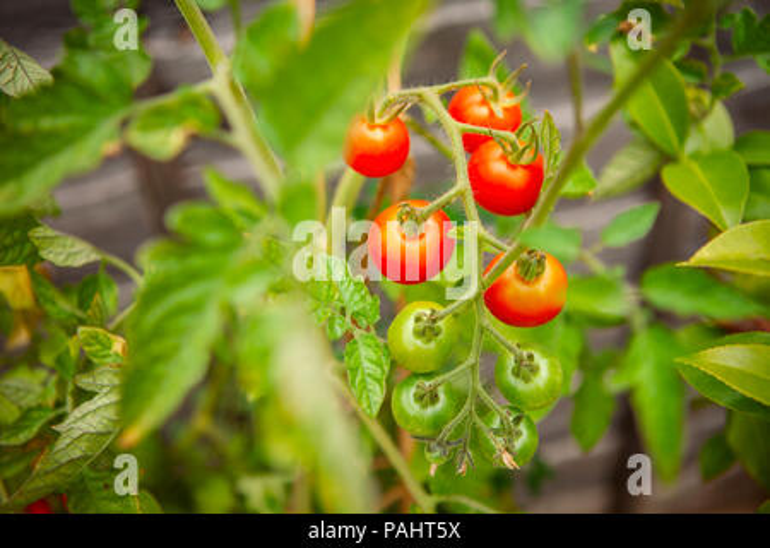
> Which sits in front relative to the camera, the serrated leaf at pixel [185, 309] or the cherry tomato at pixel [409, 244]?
serrated leaf
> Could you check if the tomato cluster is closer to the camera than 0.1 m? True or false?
false
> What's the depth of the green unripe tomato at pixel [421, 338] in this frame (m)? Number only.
0.234
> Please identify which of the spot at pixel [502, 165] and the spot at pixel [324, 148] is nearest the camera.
spot at pixel [324, 148]
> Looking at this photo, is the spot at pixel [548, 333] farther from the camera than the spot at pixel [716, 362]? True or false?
true
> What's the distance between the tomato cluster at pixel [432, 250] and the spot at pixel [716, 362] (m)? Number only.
0.121
